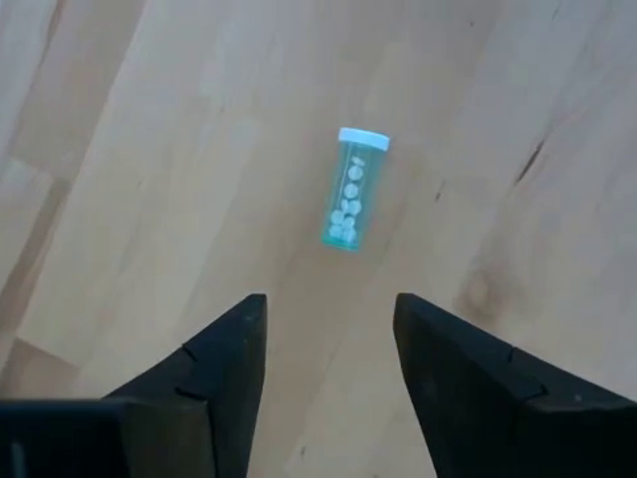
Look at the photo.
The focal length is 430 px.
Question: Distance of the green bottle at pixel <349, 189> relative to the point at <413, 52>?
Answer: 86 mm

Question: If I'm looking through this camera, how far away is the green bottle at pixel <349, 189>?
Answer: 234 mm

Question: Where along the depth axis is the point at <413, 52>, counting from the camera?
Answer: 244 mm

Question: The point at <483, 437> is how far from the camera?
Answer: 63 mm

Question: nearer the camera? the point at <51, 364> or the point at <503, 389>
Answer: the point at <503, 389>

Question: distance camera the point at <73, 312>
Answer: 257 mm

